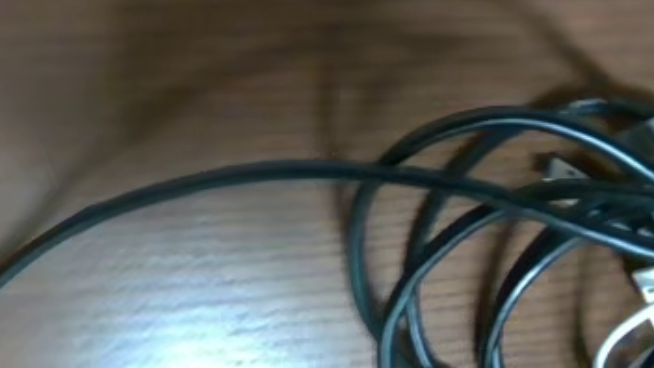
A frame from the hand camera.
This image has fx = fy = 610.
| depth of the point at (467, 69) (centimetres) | 17 |
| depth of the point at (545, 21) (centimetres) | 17 |
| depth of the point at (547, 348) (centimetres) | 19 |
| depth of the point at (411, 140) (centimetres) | 17 |
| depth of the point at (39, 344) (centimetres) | 16 |
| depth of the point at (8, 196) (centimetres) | 15 |
